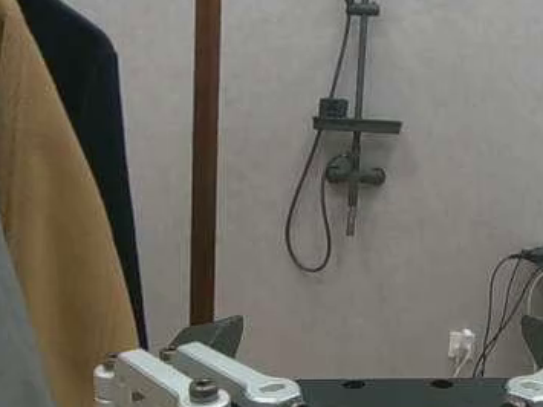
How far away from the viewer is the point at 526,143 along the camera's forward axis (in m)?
1.833

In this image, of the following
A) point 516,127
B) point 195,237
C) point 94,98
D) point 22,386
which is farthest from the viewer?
point 516,127

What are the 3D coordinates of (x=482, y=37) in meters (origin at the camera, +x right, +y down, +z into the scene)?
(0.667, -0.527, 1.821)

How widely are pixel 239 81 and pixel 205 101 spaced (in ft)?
2.711

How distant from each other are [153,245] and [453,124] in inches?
42.24

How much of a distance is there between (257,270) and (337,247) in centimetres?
27.9

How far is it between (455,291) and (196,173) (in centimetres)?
110.0

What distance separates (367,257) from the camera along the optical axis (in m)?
1.971

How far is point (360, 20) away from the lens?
6.072ft

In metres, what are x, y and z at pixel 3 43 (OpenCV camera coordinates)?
(-0.246, -0.149, 0.589)

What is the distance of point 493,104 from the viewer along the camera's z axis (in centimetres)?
183.9

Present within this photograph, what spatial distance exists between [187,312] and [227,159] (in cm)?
53.7

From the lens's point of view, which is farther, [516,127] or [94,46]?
[516,127]

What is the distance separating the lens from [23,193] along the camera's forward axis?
23.22 inches

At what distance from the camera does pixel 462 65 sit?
6.043ft

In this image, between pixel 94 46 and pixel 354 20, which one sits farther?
pixel 354 20

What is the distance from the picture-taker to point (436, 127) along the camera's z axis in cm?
188.0

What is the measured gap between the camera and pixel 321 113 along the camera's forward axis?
183.2 cm

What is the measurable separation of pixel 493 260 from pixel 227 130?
972 millimetres

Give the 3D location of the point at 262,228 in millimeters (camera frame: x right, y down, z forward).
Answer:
(-25, 83, 2022)

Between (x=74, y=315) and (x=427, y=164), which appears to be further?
(x=427, y=164)

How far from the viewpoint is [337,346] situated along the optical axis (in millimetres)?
2025

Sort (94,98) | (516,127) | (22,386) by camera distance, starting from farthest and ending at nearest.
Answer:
(516,127), (94,98), (22,386)
